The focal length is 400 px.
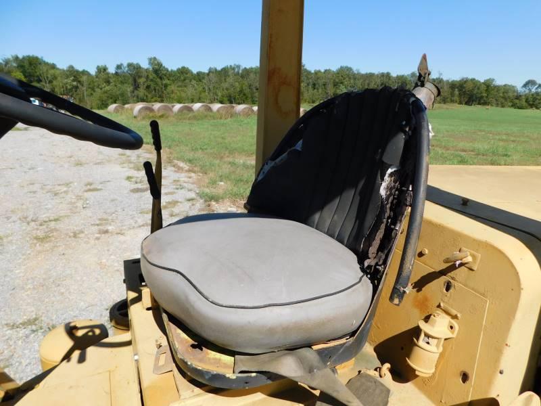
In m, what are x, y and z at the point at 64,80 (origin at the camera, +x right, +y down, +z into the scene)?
(-22.21, -13.24, 42.75)

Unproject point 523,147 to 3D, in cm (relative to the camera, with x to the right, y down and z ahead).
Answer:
(823, -179, 1288)

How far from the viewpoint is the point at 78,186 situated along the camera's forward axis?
6.92 meters

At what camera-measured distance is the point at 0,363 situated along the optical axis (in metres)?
2.41

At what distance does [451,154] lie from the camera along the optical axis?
1058 centimetres

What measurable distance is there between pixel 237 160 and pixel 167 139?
4.39 meters

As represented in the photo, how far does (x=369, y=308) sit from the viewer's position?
114 cm

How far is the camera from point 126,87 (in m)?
42.4

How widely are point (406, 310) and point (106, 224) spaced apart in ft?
14.3

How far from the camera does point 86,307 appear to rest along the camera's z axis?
3.07m

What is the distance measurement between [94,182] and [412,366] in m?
7.10

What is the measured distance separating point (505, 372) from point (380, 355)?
46 centimetres

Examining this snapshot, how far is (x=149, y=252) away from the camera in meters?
1.21

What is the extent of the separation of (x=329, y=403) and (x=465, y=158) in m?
9.96

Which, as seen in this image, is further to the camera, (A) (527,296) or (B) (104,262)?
(B) (104,262)

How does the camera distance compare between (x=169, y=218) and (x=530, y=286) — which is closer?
(x=530, y=286)

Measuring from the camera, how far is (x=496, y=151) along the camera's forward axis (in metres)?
11.2

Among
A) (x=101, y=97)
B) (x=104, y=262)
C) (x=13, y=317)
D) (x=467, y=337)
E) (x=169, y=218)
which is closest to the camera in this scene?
(x=467, y=337)

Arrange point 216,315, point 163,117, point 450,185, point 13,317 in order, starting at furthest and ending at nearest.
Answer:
1. point 163,117
2. point 13,317
3. point 450,185
4. point 216,315

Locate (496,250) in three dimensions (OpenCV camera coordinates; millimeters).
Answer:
(623, 129, 1091)

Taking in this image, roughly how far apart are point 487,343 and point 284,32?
1667mm

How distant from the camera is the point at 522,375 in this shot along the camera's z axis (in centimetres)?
116

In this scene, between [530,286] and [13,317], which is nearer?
[530,286]
